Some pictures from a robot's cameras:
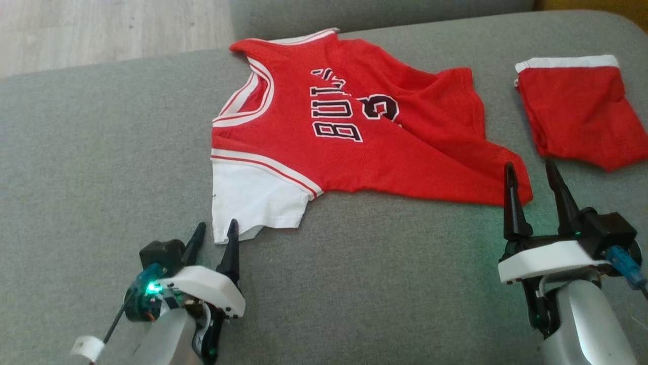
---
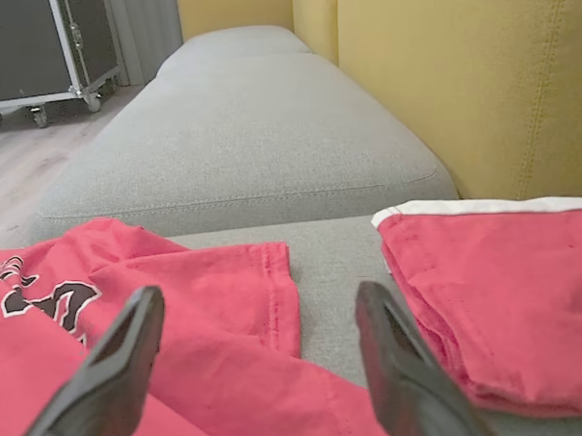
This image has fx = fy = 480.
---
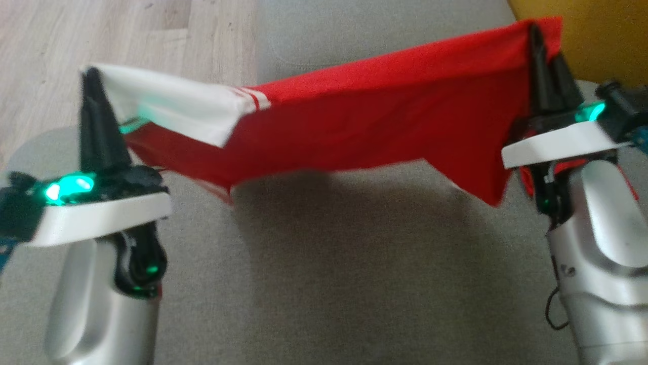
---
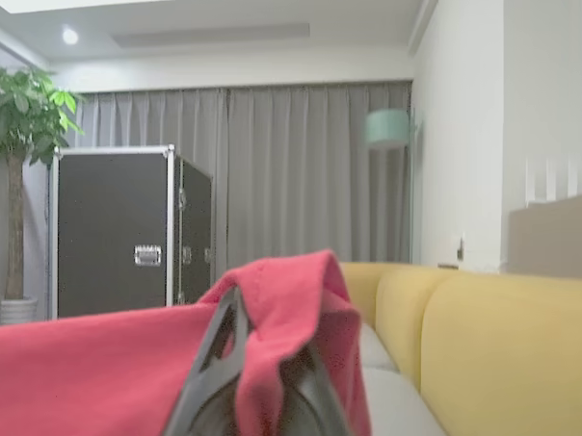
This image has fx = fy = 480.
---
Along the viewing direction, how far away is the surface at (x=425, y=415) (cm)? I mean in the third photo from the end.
7.3 cm.

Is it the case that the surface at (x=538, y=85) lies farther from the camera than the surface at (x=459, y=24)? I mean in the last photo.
No.

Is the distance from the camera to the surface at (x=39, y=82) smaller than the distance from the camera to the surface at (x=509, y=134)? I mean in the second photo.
No.

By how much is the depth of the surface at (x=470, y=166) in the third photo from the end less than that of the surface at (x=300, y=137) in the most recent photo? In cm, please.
316.9 cm.

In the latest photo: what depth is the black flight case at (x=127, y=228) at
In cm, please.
262.3 cm.

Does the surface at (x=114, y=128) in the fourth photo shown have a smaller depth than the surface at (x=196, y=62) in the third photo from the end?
No.

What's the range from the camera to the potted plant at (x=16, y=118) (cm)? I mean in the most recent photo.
298.2 cm.

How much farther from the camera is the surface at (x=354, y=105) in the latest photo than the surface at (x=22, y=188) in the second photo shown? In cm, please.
213.6 cm.

